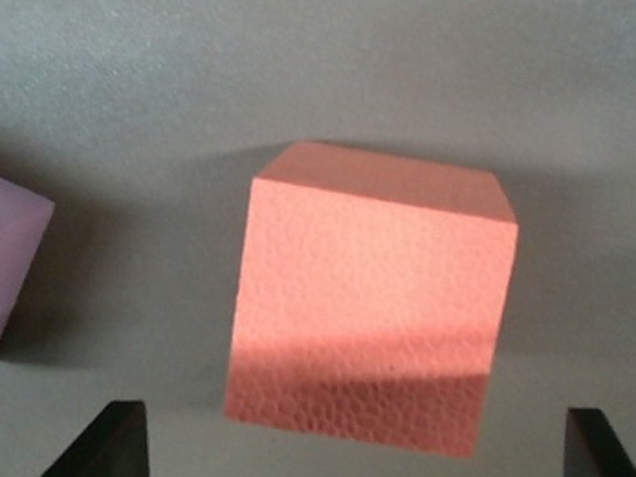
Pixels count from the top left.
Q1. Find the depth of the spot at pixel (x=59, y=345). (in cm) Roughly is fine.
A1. 24

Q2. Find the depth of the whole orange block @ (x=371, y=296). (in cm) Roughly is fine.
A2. 16

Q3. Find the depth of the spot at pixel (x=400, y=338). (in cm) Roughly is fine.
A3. 16

